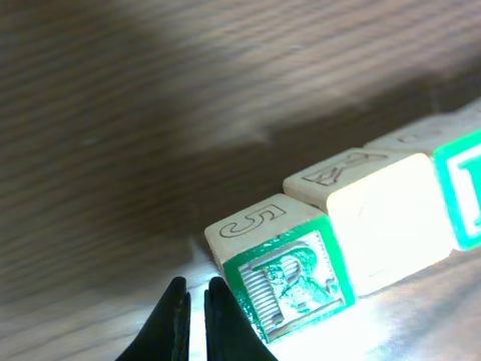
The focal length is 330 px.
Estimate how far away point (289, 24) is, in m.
0.103
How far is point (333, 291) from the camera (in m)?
0.081
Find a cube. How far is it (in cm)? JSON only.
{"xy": [274, 242], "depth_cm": 7.9}
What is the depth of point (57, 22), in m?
0.095
